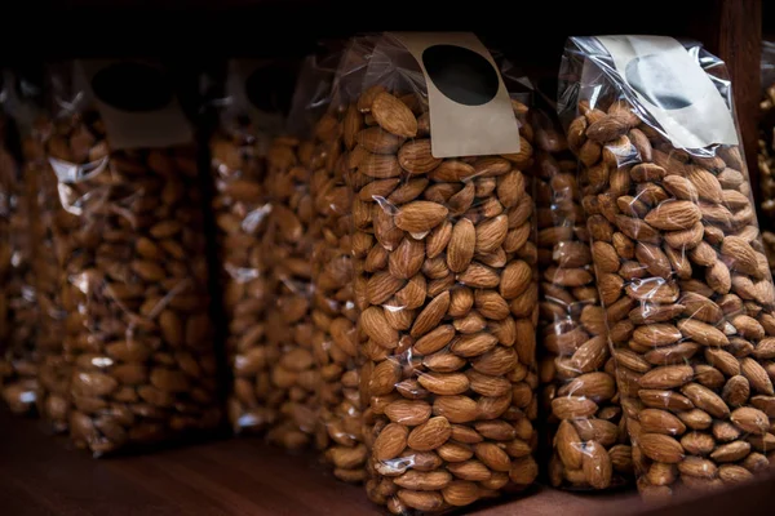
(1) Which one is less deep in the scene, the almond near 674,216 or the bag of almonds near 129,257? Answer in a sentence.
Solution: The almond is nearer the lens.
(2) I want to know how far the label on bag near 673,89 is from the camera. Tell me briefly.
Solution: Roughly 583 mm from the viewpoint.
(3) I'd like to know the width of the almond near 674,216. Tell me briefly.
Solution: Around 12 mm across.
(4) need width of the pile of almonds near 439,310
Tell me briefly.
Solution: Maybe 73 mm.
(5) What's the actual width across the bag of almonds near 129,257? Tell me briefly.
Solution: Around 71 mm across.
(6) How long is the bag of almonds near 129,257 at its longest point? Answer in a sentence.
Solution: It measures roughly 189 mm.
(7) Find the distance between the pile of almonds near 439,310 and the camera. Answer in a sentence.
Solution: That's 573 mm.
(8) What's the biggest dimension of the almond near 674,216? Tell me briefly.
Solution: 22 mm, roughly.
